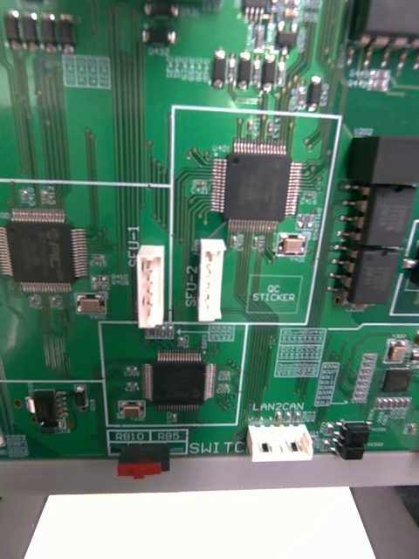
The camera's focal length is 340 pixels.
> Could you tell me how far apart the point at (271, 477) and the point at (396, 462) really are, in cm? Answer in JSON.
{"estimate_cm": 2.9}
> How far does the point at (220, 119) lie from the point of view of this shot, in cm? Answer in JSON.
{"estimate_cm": 5.0}
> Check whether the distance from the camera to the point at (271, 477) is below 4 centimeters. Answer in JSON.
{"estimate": false}
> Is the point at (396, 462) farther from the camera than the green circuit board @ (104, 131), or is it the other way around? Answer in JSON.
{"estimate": "point at (396, 462)"}
